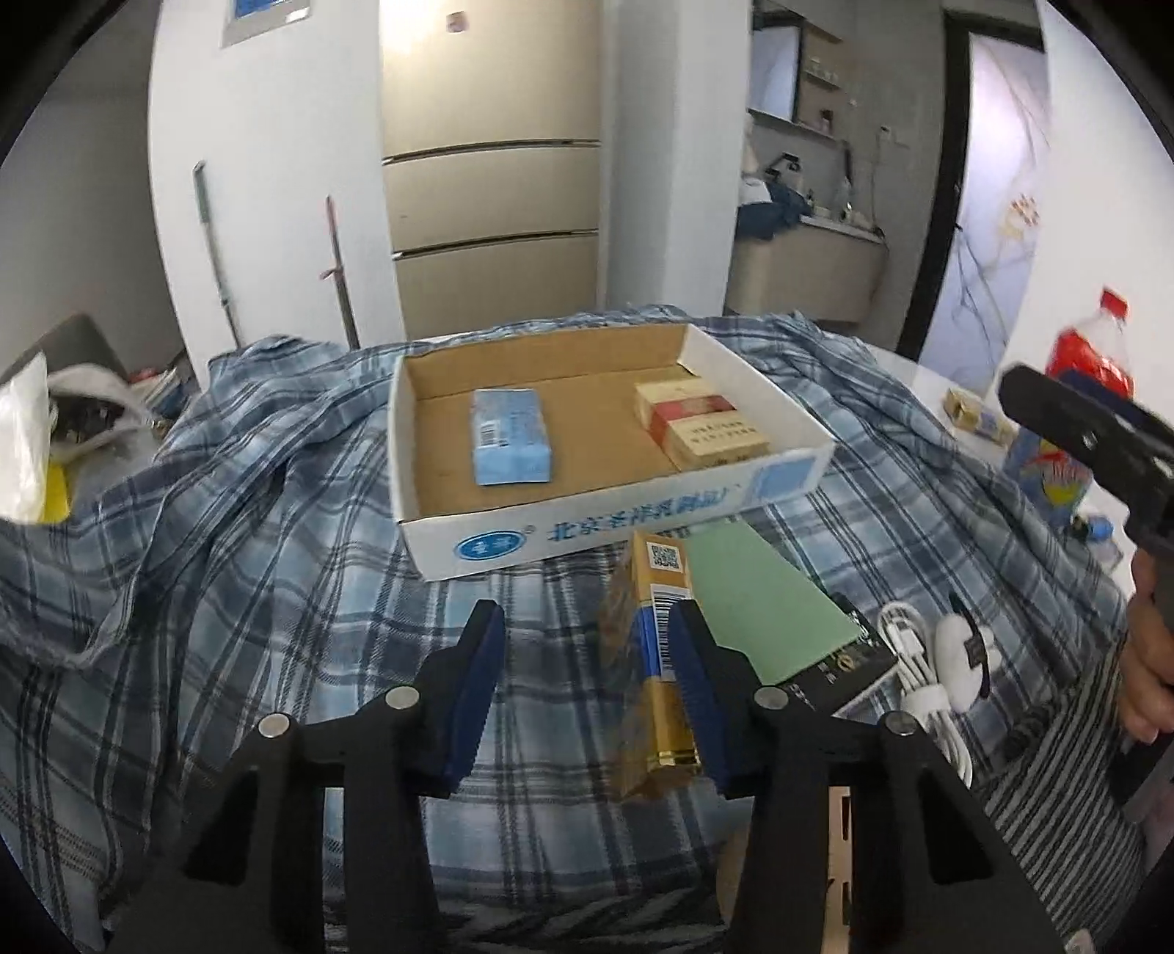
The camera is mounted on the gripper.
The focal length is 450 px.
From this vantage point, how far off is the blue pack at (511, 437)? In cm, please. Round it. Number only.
25
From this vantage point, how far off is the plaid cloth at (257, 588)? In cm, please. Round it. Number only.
19
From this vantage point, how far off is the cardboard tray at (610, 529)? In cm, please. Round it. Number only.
21
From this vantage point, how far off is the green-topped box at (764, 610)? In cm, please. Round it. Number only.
18
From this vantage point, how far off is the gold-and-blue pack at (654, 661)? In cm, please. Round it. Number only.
12
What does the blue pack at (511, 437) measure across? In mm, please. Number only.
43
